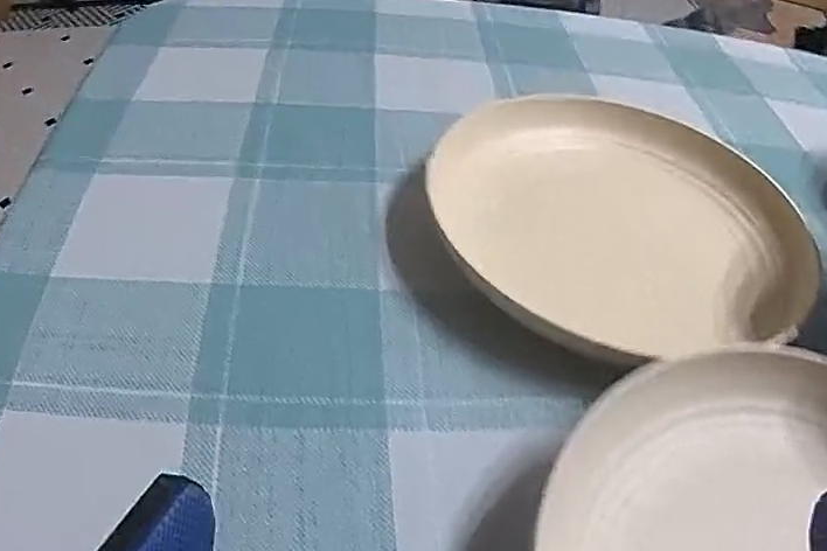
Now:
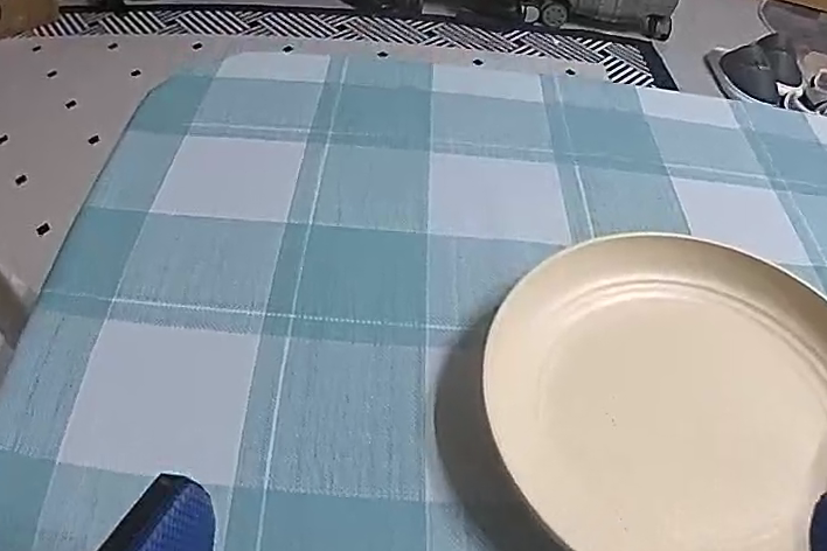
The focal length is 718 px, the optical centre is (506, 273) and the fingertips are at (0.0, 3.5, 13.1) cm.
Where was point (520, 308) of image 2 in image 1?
[455, 147]
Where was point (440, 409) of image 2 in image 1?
[394, 225]
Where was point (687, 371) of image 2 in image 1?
[608, 201]
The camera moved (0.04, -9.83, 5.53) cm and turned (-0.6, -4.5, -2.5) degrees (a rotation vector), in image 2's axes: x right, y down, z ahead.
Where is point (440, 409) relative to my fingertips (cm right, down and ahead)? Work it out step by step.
Match in image 1: (394, 225)
Lens distortion: small
With the camera's turn undone = (394, 225) rotated by (0.6, 4.5, 2.5) degrees = (453, 214)
Parallax in y = 214 - 409 = -195 px
Pixels from centre = 214 - 273 = -59 px
Depth = (focal length * move down - pixels from centre * move ahead) / parallax = (718 * (-9.83) - (-59) * 5.53) / (-195) = (-7057.94 - (-326.27)) / (-195) = -6731.67 / (-195) = 34.5 cm
Right of the camera = (x - centre x) * depth / focal length = (440 - 506) * 34.5 / 718 = -3.2 cm
Down from the camera = (y - centre y) * depth / focal length = (409 - 273) * 34.5 / 718 = 6.5 cm
From the fingertips = (right, down, depth) - fingertips = (-3.2, 6.5, 34.5) - (0.0, 3.5, 13.1) = (-3.2, 3.0, 21.4) cm
Between the fingers? no
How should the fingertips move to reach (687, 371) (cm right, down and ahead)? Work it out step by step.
Match in image 1: (608, 201)
Lens distortion: small
With the camera's turn undone = (608, 201) rotated by (0.6, 4.5, 2.5) degrees = (670, 198)
Parallax in y = 198 - 371 = -173 px
Pixels from centre = 198 - 273 = -75 px
Depth = (focal length * move down - pixels from centre * move ahead) / parallax = (718 * (-9.83) - (-75) * 5.53) / (-173) = (-7057.94 - (-414.75)) / (-173) = -6643.19 / (-173) = 38.4 cm
Right of the camera ~ 10.0 cm
Down from the camera ~ 5.4 cm
From the fingertips = (right, down, depth) - fingertips = (10.0, 5.4, 38.4) - (0.0, 3.5, 13.1) = (10.0, 1.9, 25.3) cm
Between the fingers? no
